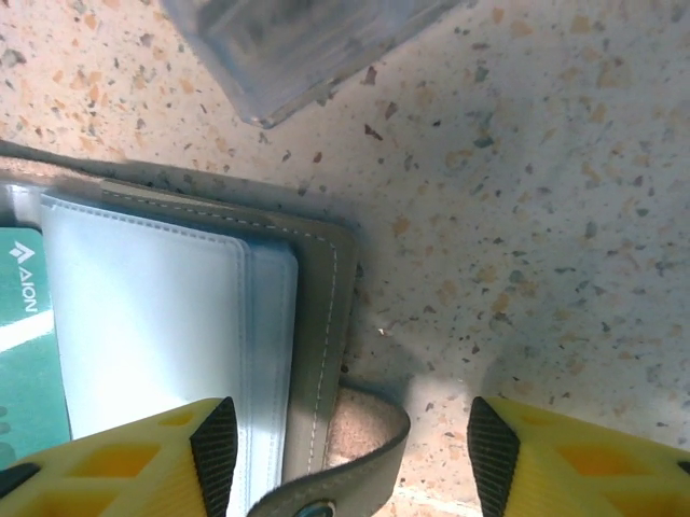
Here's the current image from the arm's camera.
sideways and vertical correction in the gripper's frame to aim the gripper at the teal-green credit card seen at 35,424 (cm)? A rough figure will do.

It's 9 centimeters left and 2 centimeters down in the gripper's frame.

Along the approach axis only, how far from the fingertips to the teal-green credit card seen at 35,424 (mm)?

Still 16 millimeters.

